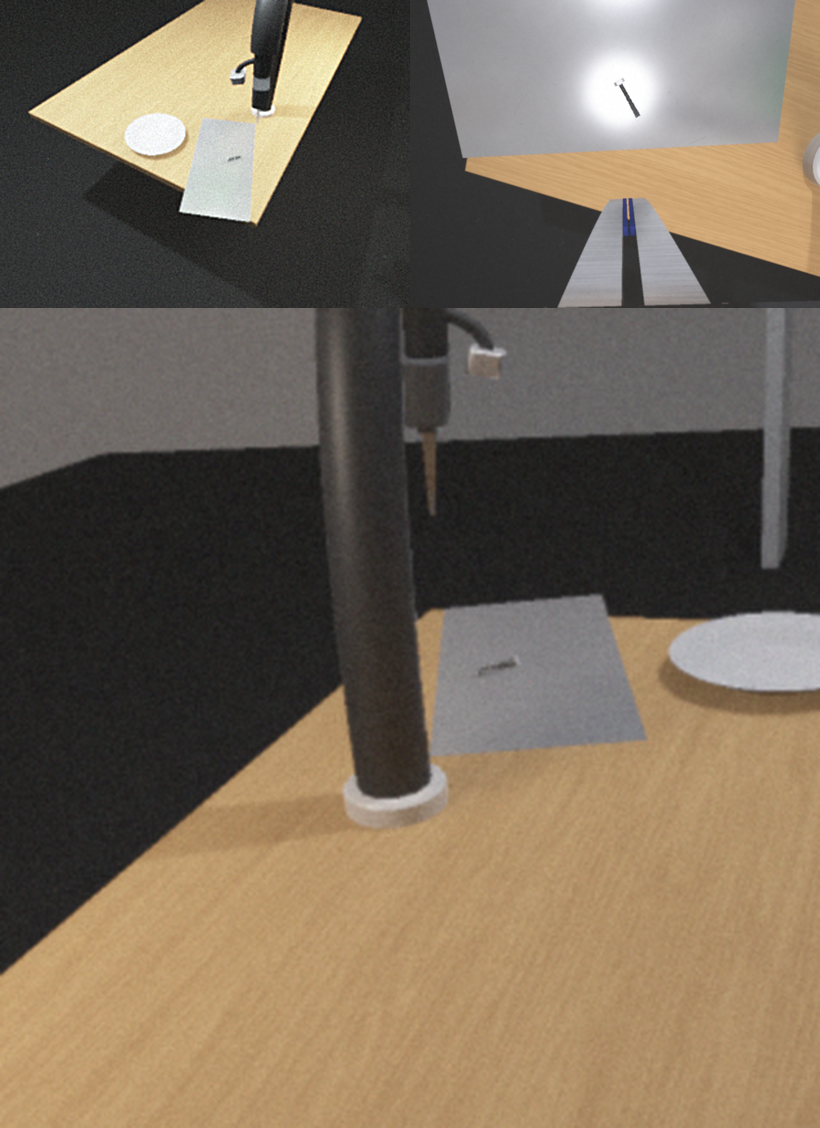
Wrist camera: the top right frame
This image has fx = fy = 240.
gripper tip distance to the bolt	0.18 m
